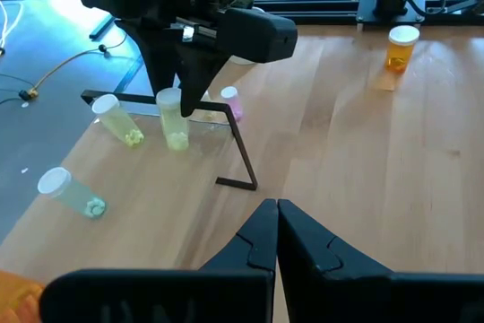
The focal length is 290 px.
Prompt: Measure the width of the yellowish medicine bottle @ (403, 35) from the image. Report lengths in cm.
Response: roughly 4.0 centimetres

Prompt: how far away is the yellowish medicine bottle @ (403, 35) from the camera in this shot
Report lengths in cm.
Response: It's 47.5 centimetres away.

